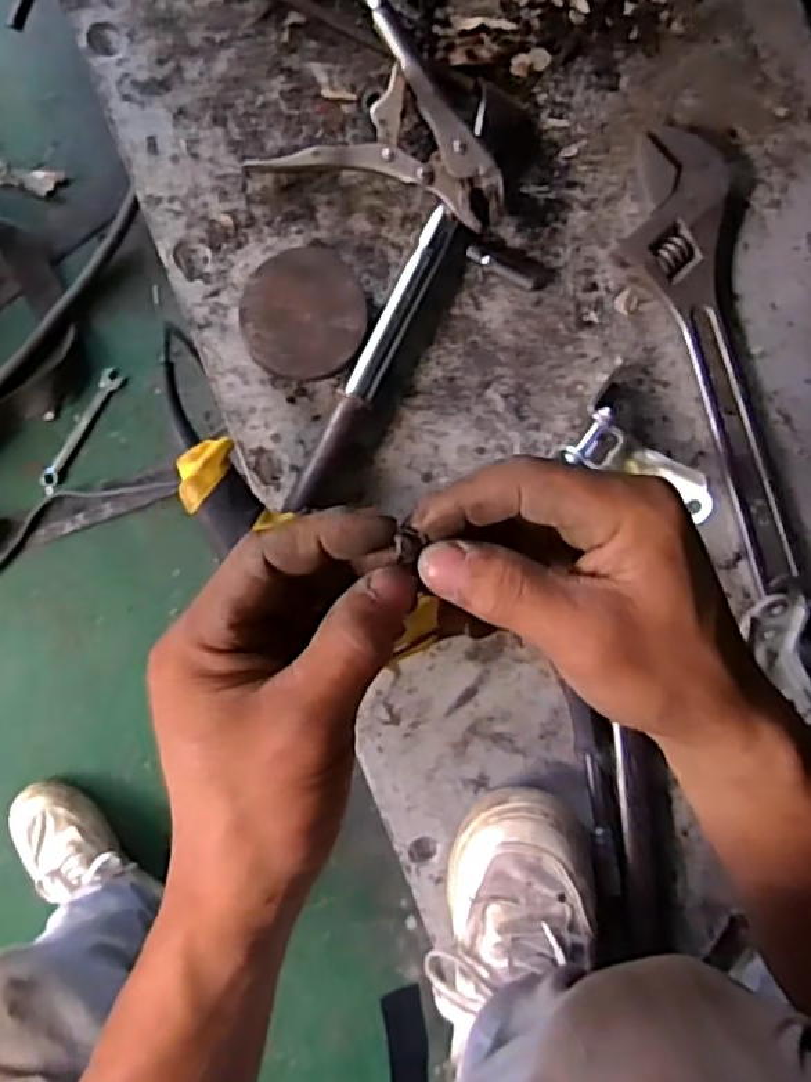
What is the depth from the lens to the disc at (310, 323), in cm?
54.4
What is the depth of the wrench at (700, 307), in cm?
58.1
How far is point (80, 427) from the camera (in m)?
1.04
